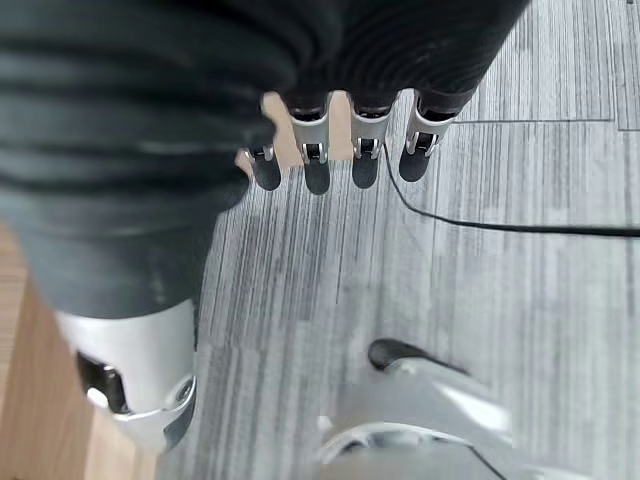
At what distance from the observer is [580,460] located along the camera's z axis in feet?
1.68

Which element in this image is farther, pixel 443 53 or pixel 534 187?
pixel 534 187

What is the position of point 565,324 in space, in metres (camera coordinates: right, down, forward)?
(0.448, 0.118, 0.546)

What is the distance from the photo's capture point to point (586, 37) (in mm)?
625

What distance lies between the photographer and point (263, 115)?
0.06m

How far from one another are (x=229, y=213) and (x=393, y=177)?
36.6 cm

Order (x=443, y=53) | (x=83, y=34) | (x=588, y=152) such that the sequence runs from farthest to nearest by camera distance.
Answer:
(x=588, y=152)
(x=443, y=53)
(x=83, y=34)

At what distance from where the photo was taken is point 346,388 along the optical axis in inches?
23.74

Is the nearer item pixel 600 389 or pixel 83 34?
pixel 83 34

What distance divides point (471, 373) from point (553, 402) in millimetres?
132

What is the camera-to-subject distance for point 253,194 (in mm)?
716

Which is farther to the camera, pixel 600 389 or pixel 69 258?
pixel 600 389

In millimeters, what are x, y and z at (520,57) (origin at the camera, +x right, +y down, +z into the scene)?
(439, -404, 645)

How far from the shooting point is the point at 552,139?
602 mm

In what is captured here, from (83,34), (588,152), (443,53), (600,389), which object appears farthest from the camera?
(588,152)

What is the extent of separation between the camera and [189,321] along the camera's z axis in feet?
0.23

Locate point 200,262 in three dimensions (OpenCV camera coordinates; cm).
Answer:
(-2.2, 0.1, 6.6)

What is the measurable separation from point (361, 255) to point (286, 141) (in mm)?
263

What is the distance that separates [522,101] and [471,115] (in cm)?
9.7

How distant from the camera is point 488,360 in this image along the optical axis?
1.847 ft

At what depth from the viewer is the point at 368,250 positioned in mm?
640

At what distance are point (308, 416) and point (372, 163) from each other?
22.09 inches

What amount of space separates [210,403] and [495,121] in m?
0.81
